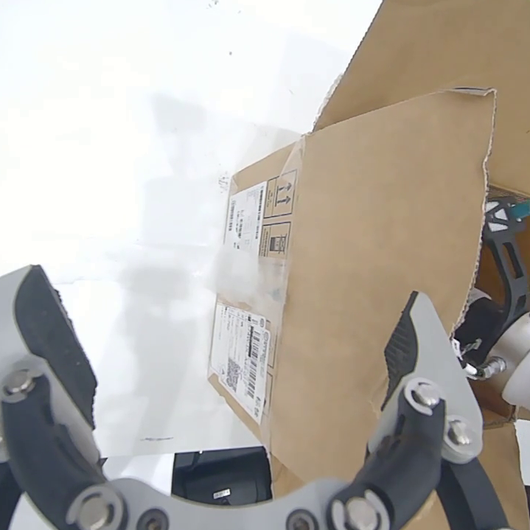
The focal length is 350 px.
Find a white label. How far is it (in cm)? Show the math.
Position in the image: (245, 208)
Opposite edges: (240, 250), (248, 188)
Size in the image = √((248 − 240)² + (250 − 188)²) = 63 px
Real size ≈ 6.1 cm
Depth = focal length × real size / size in the image = 350 × 6.1 / 63 = 33.9 cm
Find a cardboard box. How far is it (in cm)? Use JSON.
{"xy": [409, 170], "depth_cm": 16.7}
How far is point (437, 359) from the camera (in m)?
0.096
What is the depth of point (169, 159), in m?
0.373
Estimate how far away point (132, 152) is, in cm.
35.9
